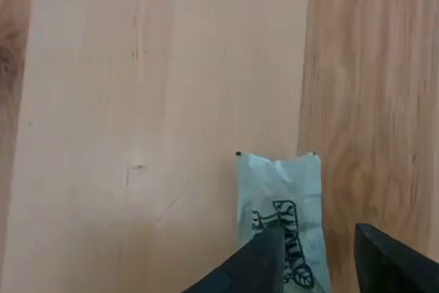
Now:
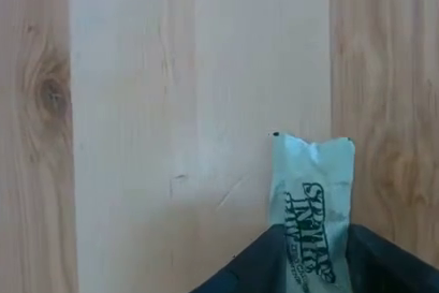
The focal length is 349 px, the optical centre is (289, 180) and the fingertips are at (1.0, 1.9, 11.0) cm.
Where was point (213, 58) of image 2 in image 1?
[185, 56]
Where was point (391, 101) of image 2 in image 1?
[355, 113]
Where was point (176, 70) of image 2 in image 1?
[146, 65]
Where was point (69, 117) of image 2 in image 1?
[18, 90]
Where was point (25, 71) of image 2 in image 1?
out of view
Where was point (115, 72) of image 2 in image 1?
[78, 51]
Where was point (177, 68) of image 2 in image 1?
[148, 63]
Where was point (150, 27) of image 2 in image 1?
[124, 15]
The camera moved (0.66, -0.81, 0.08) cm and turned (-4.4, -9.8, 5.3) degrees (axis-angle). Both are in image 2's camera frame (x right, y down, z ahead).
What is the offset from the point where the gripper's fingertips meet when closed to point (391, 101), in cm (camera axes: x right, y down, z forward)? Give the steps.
In image 1: (355, 113)
Lens distortion: small
Without the rotation = (355, 113) rotated by (4.4, 9.8, -5.3) degrees = (413, 72)
Shift in y = 72 - 101 = -29 px
Pixels from centre = 72 - 180 = -108 px
Depth = (focal length * move down - pixels from centre * move ahead) / shift = (349 * (-0.81) - (-108) * 0.08) / (-29) = (-282.69 - (-8.64)) / (-29) = -274.05 / (-29) = 9.5 cm
Right of the camera = (x - centre x) * depth / focal length = (391 - 289) * 9.5 / 349 = 2.8 cm
Down from the camera = (y - centre y) * depth / focal length = (101 - 180) * 9.5 / 349 = -2.2 cm
Offset = (right, down, depth) - fingertips = (2.8, -2.2, 9.5) - (1.0, 1.9, 11.0) = (1.8, -4.1, -1.5) cm
Would closing now pinch that exact spot? no
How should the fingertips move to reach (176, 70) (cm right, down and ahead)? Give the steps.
In image 1: (146, 65)
Lens distortion: small
Without the rotation = (146, 65) rotated by (4.4, 9.8, -5.3) degrees = (198, 53)
Shift in x = 198 - 176 = 22 px
Pixels from centre = 198 - 289 = -91 px
Depth = (focal length * move right - pixels from centre * move ahead) / shift = (349 * 0.66 - (-91) * 0.08) / 22 = (230.34 - (-7.28)) / 22 = 237.62 / 22 = 10.8 cm
Right of the camera = (x - centre x) * depth / focal length = (176 - 289) * 10.8 / 349 = -3.5 cm
Down from the camera = (y - centre y) * depth / focal length = (70 - 180) * 10.8 / 349 = -3.4 cm
Offset = (right, down, depth) - fingertips = (-3.5, -3.4, 10.8) - (1.0, 1.9, 11.0) = (-4.5, -5.3, -0.2) cm
Would closing now pinch that exact spot? no
